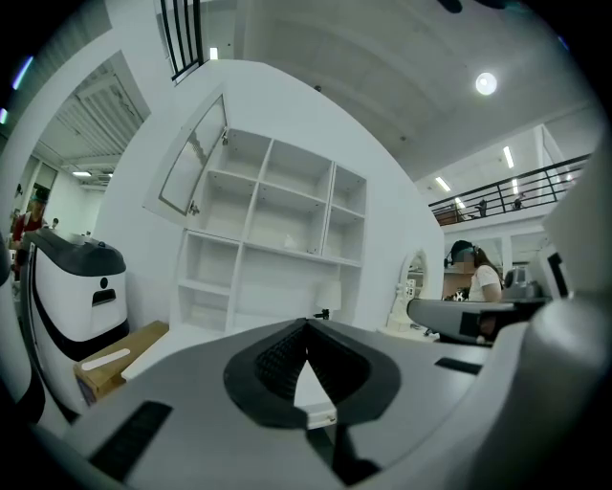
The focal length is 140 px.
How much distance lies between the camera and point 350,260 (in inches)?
32.85

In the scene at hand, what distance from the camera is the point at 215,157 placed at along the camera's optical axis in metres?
0.660

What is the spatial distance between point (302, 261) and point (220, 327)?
2.220 feet

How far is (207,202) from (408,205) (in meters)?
2.046

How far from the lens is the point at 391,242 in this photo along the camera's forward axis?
133.5 centimetres

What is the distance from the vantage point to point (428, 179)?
3.860 metres

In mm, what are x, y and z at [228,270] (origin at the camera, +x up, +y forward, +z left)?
(-149, 823, 478)

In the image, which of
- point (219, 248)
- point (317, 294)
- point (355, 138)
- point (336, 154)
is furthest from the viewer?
point (355, 138)

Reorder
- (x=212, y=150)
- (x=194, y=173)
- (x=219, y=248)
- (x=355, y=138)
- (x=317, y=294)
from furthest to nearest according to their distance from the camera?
(x=355, y=138) > (x=317, y=294) > (x=219, y=248) > (x=212, y=150) > (x=194, y=173)

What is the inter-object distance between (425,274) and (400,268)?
50.3cm

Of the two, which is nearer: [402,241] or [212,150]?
[212,150]

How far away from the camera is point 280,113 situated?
1.086 m

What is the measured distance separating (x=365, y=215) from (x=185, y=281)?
110.8 centimetres

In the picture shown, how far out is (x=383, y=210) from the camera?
134.7cm

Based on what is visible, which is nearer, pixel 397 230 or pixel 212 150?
pixel 212 150

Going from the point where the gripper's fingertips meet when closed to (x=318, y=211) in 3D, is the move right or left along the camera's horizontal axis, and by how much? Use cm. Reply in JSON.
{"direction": "right", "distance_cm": 7.7}

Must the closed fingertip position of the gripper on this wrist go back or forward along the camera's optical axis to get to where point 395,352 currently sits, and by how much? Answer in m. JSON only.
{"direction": "back", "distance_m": 0.056}

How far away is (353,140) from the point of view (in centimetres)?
135.2

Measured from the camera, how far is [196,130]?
401 millimetres

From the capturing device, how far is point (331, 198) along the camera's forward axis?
2.767 ft

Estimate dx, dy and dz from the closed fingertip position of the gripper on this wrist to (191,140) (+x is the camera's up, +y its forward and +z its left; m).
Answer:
(0.469, 0.290, 0.453)

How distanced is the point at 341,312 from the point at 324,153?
1.332 metres

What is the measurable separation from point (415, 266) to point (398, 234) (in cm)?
53.3

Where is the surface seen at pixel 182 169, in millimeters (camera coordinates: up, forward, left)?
(294, 416, 474)

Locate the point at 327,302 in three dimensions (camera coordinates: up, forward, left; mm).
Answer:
(-348, 847, -134)

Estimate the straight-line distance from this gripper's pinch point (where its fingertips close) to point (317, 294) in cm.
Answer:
96.2

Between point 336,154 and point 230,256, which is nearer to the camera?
point 230,256
